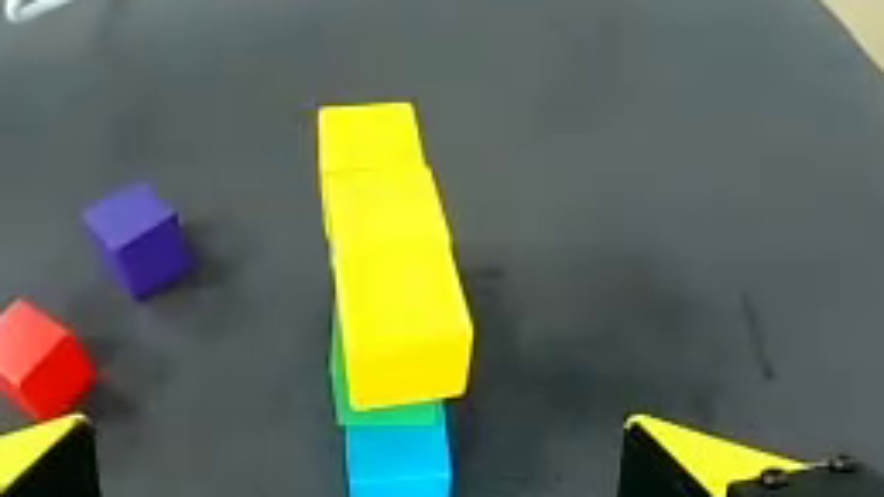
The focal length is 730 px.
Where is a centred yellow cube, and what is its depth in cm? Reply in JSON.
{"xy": [406, 317], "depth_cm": 16.7}
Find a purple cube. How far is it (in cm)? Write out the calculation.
Pixel: (138, 231)
Opposite edges: (115, 191), (170, 286)
Size in the image = sqrt((170 - 115)^2 + (286 - 191)^2) = 110 px
Physical size ≈ 4.5 cm
Depth = focal length * physical size / size in the image = 730 * 4.5 / 110 = 29.9 cm
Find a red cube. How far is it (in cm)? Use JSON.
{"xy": [32, 354], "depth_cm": 22.9}
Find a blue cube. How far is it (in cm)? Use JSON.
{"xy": [399, 464], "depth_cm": 20.1}
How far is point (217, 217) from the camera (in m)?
0.32
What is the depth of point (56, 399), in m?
0.24
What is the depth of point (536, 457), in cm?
22.9
